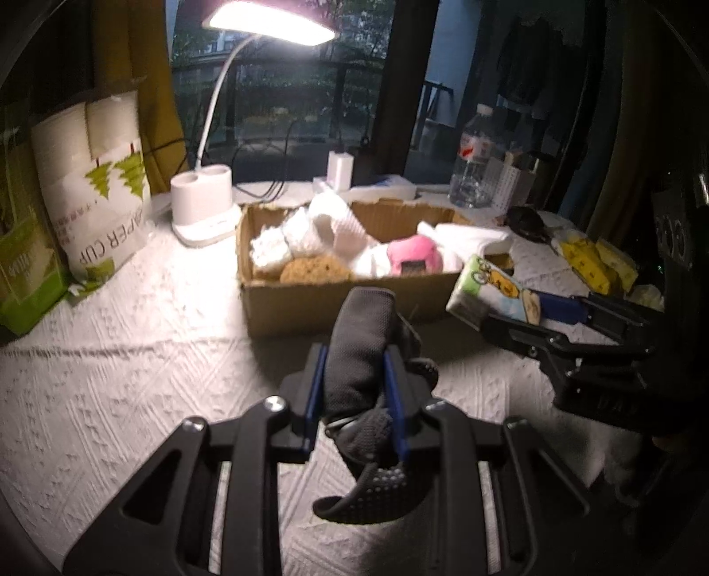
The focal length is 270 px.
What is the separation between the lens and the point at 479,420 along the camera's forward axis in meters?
0.073

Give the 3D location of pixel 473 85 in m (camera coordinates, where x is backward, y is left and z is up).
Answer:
(-1.563, -0.960, 1.599)

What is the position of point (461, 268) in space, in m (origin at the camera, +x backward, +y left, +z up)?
(-0.242, -0.104, 0.016)

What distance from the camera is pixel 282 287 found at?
0.173 m

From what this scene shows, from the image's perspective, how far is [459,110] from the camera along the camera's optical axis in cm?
180.4

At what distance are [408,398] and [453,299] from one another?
8.8cm

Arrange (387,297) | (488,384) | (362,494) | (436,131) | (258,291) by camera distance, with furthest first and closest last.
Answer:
(436,131), (488,384), (258,291), (387,297), (362,494)

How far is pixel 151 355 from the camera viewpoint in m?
0.180

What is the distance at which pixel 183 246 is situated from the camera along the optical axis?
0.965 ft

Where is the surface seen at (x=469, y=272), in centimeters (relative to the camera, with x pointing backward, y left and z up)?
(-15.7, -7.3, 0.8)

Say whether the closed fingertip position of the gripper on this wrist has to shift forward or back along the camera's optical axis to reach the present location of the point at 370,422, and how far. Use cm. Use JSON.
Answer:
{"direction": "back", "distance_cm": 3.1}

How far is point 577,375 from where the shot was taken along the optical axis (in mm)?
76

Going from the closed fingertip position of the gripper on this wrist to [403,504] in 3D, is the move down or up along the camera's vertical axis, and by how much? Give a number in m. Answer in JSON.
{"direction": "down", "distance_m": 0.047}

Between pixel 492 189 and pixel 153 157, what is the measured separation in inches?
27.42

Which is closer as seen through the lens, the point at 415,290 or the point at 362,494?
the point at 362,494

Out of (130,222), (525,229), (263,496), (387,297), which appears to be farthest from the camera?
(525,229)

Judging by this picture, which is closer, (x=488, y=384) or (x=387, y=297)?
(x=387, y=297)

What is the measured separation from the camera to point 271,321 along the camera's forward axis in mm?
200

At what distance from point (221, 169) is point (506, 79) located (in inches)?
70.60

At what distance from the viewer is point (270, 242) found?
0.249 metres

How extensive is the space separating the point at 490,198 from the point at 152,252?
2.178ft

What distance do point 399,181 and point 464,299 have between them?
0.408m

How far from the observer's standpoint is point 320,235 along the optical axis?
0.928 ft

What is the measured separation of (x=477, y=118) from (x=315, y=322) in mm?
489

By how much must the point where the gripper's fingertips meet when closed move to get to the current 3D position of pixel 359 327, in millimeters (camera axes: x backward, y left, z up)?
(12, -3, 17)

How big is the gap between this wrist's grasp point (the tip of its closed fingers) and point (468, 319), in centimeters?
7.7
